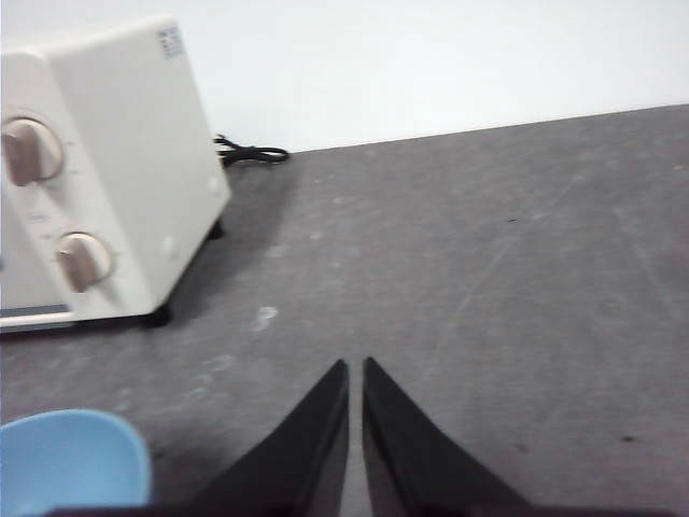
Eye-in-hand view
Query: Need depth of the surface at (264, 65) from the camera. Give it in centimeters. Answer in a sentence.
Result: The depth of the surface at (264, 65) is 65.5 centimeters.
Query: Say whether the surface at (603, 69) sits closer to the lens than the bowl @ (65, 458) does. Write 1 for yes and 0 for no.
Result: 0
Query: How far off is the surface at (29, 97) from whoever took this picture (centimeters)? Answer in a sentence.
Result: The estimated depth of the surface at (29, 97) from the camera is 27.0 centimeters.
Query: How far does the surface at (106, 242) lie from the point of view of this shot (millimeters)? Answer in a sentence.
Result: The camera sees the surface at (106, 242) at a depth of 317 millimeters.
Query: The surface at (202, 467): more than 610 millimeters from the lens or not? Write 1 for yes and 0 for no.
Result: 0
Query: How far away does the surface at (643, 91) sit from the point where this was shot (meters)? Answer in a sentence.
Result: The camera sees the surface at (643, 91) at a depth of 0.647 meters.
